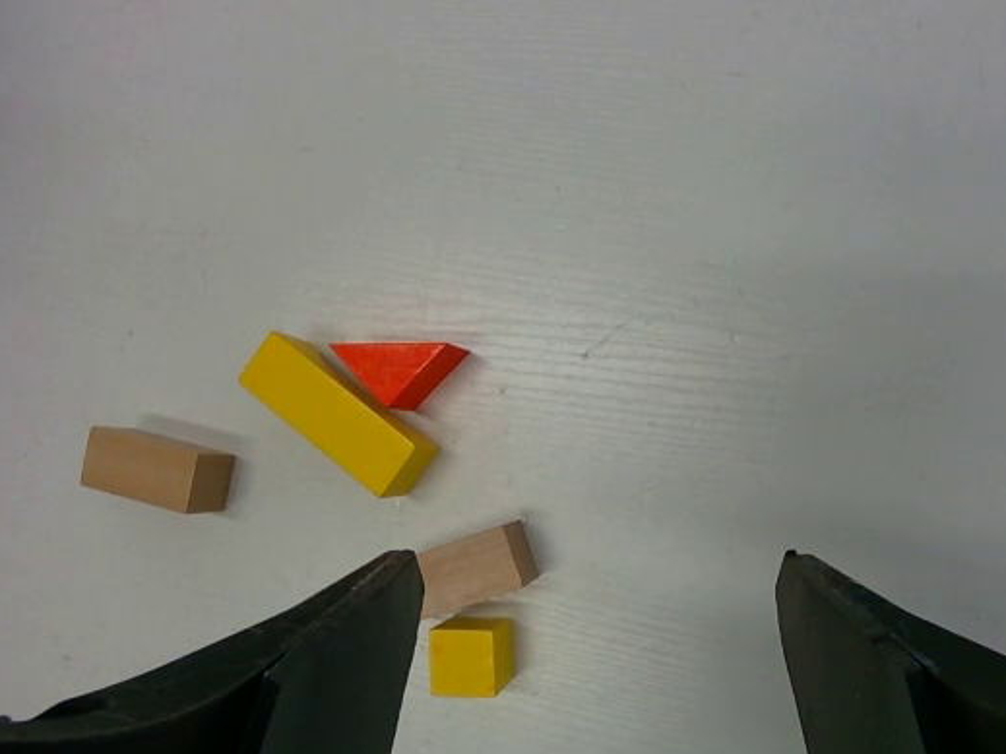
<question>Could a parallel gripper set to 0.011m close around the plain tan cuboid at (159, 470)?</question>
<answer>no</answer>
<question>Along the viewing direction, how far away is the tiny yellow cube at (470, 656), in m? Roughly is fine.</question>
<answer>0.28m</answer>
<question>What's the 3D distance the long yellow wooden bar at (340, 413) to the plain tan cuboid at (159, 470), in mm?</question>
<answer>81mm</answer>
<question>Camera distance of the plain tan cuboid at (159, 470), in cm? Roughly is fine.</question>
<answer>30cm</answer>
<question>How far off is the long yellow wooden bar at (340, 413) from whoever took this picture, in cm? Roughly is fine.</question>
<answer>29cm</answer>
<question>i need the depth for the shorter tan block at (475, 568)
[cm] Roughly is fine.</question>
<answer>28cm</answer>
